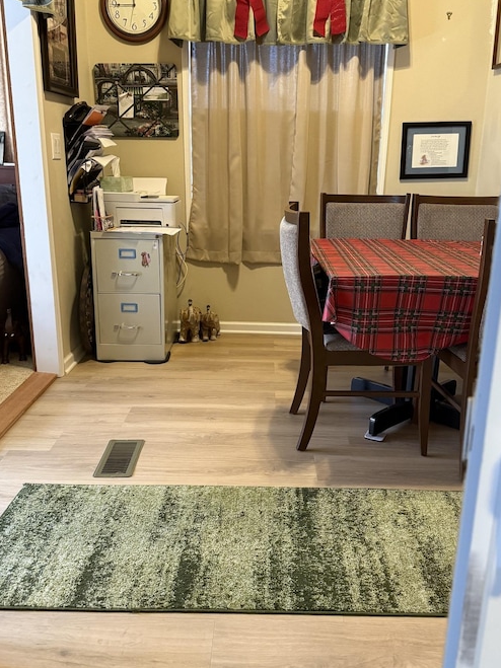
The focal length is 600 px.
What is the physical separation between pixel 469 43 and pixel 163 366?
2.68 metres

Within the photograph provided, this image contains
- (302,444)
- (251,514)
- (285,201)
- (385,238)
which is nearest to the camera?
(251,514)

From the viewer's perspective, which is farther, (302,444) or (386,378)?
(386,378)

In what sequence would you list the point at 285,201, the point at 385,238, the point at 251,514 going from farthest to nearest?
1. the point at 285,201
2. the point at 385,238
3. the point at 251,514

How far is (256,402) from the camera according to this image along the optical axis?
303 centimetres

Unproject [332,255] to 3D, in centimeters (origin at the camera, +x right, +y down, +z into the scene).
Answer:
(35, -34, 258)

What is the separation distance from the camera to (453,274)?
2.23 m

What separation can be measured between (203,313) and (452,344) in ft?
6.85

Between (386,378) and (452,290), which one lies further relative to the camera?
(386,378)

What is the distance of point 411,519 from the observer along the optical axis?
6.86 feet

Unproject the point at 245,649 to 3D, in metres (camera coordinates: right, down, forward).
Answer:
(-0.01, 0.81, 1.56)

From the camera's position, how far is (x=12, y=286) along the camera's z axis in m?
3.51

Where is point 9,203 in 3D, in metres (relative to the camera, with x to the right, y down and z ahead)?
(-1.52, -0.83, 3.81)

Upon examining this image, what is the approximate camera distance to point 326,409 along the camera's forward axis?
2998 millimetres

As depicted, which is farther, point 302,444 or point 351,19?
point 351,19

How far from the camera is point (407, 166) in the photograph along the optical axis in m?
3.80

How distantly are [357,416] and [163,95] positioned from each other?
230 cm

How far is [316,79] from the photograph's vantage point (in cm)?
368

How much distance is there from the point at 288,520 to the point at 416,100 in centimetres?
280

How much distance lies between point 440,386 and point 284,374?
3.27ft

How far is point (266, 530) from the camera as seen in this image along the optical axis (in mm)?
2023

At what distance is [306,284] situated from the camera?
2.29 meters

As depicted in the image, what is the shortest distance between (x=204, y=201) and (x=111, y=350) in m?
1.14
